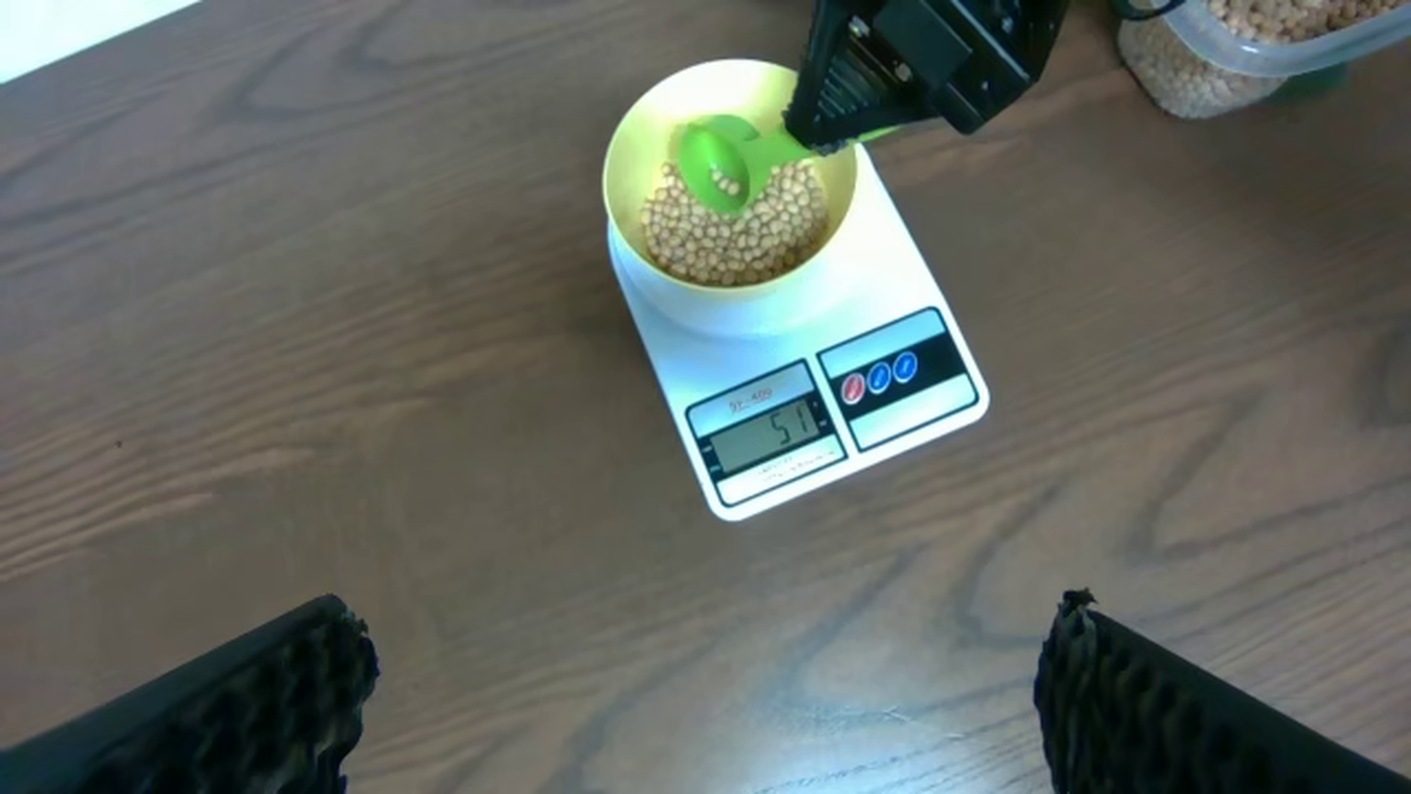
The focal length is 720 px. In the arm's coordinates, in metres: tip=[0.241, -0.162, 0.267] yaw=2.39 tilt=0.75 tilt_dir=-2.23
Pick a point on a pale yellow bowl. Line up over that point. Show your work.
Pale yellow bowl: at (741, 89)
Spot straight below the gripper: (751, 622)
Error right in the picture ≈ -0.001 m
Error up in the picture ≈ 0.250 m
Picture right, in the arm's axes = (cos(yaw), sin(yaw)) = (cos(2.39), sin(2.39)) = (-0.731, 0.683)
Picture up, in the arm's axes = (-sin(yaw), cos(yaw)) = (-0.683, -0.731)
Move = error right × picture right + error up × picture up = -0.001 × (-0.731, 0.683) + 0.250 × (-0.683, -0.731) = (-0.170, -0.183) m
Target = tip + move = (0.241, -0.162) + (-0.170, -0.183) = (0.071, -0.345) m
Distance to move = √((-0.170)² + (-0.183)²) = 0.250 m
Lined up before the move (within 0.02 m)? 0.250 ≥ 0.02, so no
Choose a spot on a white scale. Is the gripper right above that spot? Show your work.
White scale: at (810, 400)
Spot straight below the gripper: (751, 622)
Error right in the picture ≈ 0.031 m
Error up in the picture ≈ 0.107 m
Picture right, in the arm's axes = (cos(yaw), sin(yaw)) = (cos(2.39), sin(2.39)) = (-0.731, 0.683)
Picture up, in the arm's axes = (-sin(yaw), cos(yaw)) = (-0.683, -0.731)
Move = error right × picture right + error up × picture up = 0.031 × (-0.731, 0.683) + 0.107 × (-0.683, -0.731) = (-0.096, -0.057) m
Target = tip + move = (0.241, -0.162) + (-0.096, -0.057) = (0.145, -0.219) m
Distance to move = √((-0.096)² + (-0.057)²) = 0.112 m
Lined up (within 0.02 m)? 0.112 ≥ 0.02, so no
